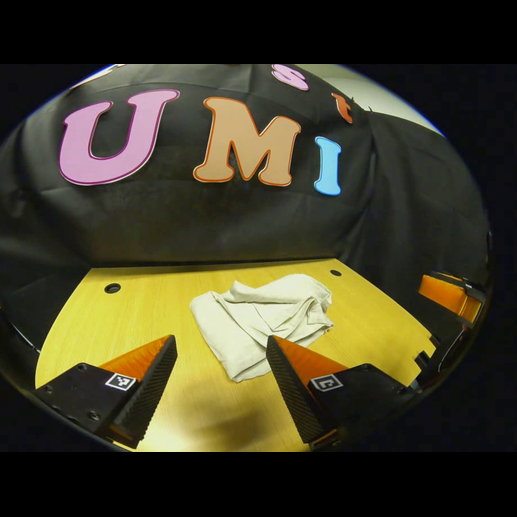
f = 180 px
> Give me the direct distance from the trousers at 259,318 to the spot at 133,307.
Measured in 3D, the distance from the trousers at 259,318 to the spot at 133,307 is 30.6 cm.
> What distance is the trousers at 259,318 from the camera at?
The trousers at 259,318 sit 34.0 cm from the camera.
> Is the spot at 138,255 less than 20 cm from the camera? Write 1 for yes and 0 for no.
0
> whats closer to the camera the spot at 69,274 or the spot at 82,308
In the comparison between the spot at 69,274 and the spot at 82,308, the closer to the camera is the spot at 82,308.
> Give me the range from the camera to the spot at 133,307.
Seen from the camera, the spot at 133,307 lies at a depth of 34.7 cm.
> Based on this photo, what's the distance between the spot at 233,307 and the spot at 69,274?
The spot at 233,307 and the spot at 69,274 sit about 52.8 cm from each other.
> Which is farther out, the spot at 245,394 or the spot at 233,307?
From the camera's viewpoint, the farther of the spot at 245,394 and the spot at 233,307 is the spot at 233,307.
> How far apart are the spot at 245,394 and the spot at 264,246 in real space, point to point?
Going straight from the spot at 245,394 to the spot at 264,246 covers 48.3 cm.
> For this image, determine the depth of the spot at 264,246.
The camera is separated from the spot at 264,246 by 59.8 cm.
